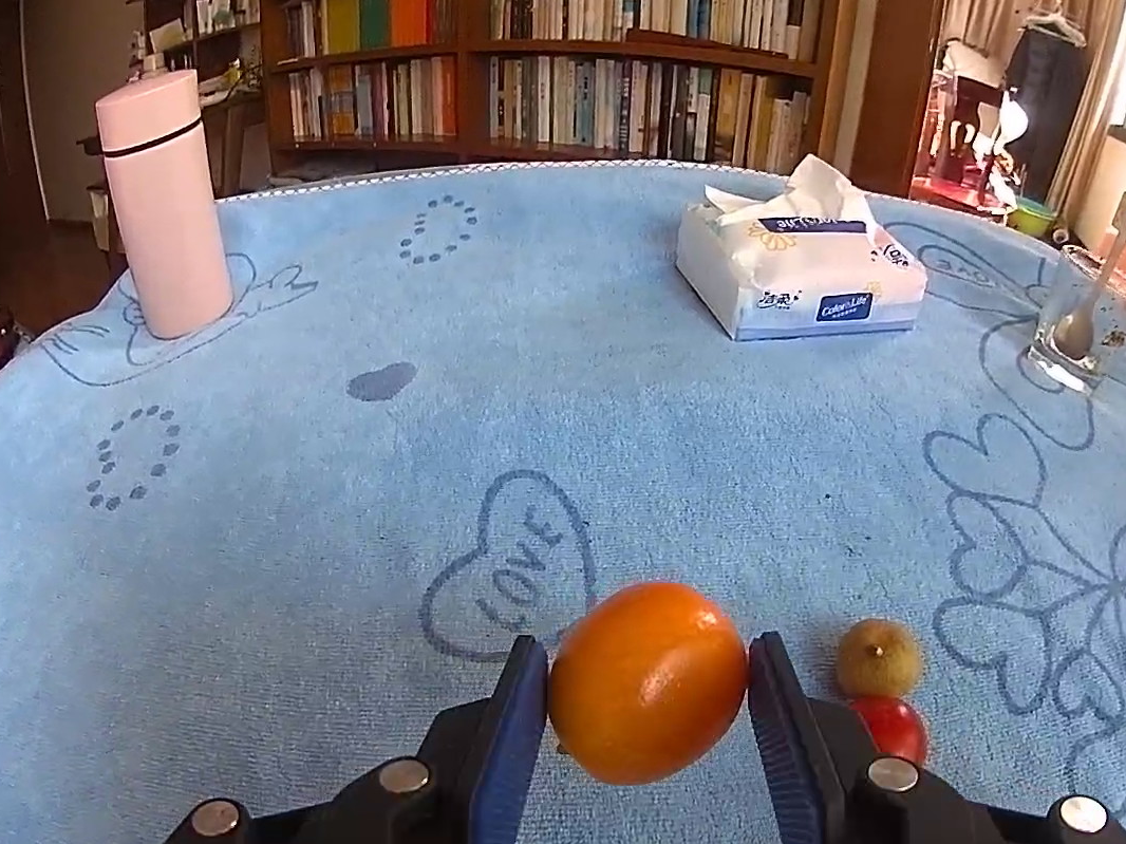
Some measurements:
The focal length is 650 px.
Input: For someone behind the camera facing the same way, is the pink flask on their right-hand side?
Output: no
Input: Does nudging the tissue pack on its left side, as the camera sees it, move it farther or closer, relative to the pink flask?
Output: farther
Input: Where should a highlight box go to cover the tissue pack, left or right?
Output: right
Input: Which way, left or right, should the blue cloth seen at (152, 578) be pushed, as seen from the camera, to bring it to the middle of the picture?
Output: right
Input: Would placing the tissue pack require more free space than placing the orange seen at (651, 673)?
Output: yes
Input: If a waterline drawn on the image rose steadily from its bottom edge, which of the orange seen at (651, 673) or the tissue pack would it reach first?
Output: the orange
